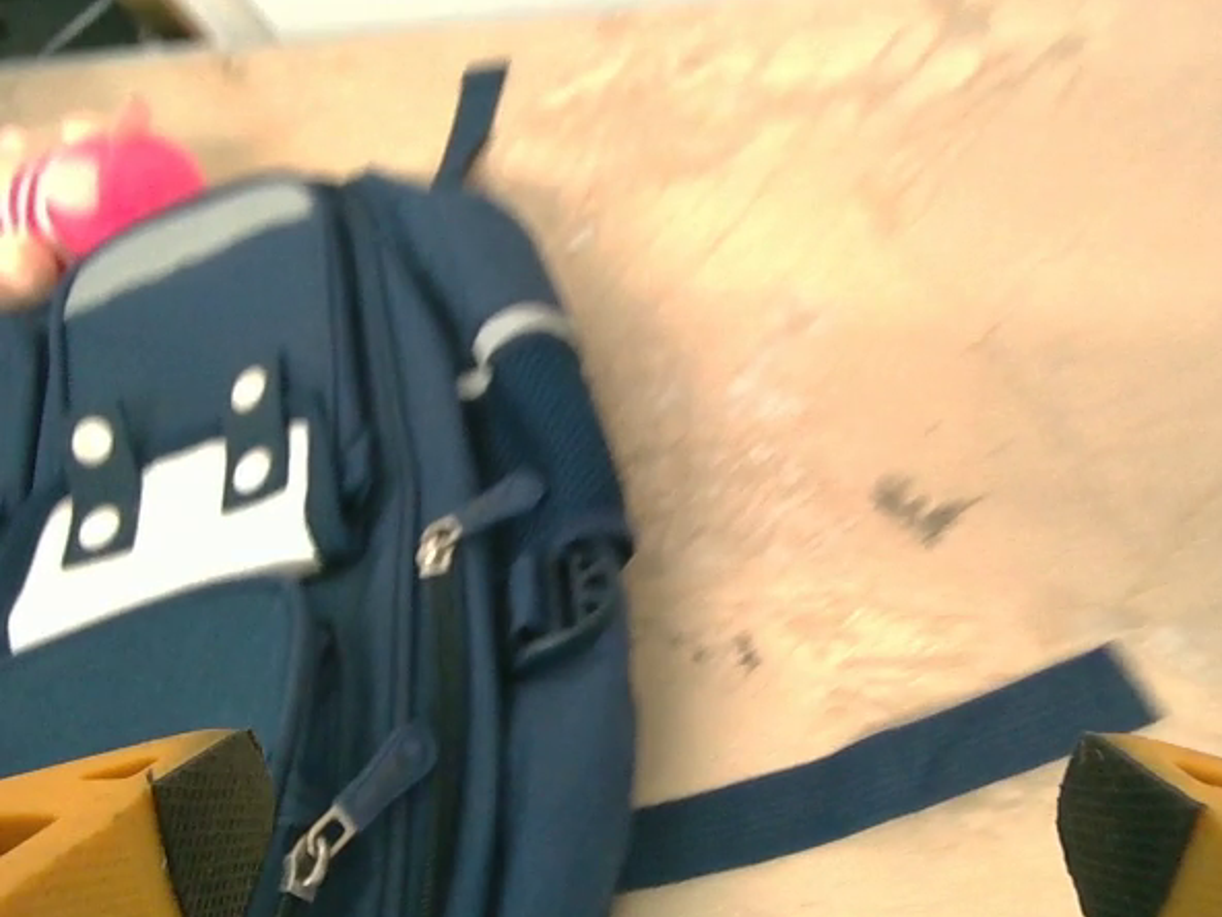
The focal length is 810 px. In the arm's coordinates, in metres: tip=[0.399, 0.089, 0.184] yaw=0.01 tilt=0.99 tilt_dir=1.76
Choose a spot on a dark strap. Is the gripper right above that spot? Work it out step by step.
Dark strap: pixel (888, 763)
Where the gripper would land: (824, 869)
Gap right in the image ≈ 0.022 m
Gap up in the image ≈ 0.028 m
Image right, in the arm's axes = (cos(yaw), sin(yaw)) = (cos(0.01), sin(0.01)) = (1.000, 0.010)
Image up, in the arm's axes = (-sin(yaw), cos(yaw)) = (-0.010, 1.000)
Move = gap right * image right + gap up * image up = 0.022 * (1.000, 0.010) + 0.028 * (-0.010, 1.000) = (0.022, 0.028) m
New position = tip + move = (0.399, 0.089) + (0.022, 0.028) = (0.421, 0.117) m
Distance to move = sqrt(0.022^2 + 0.028^2) = 0.036 m
Lined up (within 0.02 m)? 0.036 >= 0.02, so no
